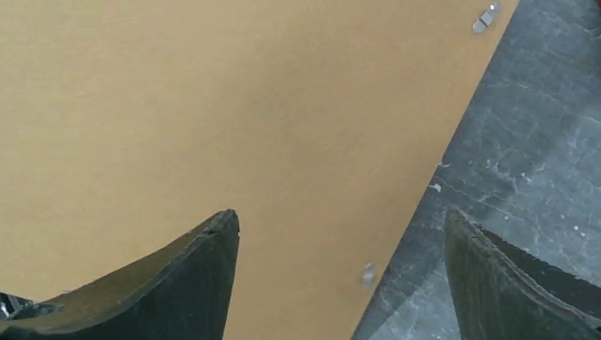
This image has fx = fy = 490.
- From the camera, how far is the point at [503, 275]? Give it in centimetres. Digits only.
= 8.8
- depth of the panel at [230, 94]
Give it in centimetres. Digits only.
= 30.0
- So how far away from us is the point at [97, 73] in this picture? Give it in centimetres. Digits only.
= 29.5
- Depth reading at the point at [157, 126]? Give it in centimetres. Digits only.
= 30.6
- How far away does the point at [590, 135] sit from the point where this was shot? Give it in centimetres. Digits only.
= 40.5
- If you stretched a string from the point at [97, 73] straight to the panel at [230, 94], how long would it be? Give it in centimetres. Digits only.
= 7.8
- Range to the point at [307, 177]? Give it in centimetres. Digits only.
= 32.2
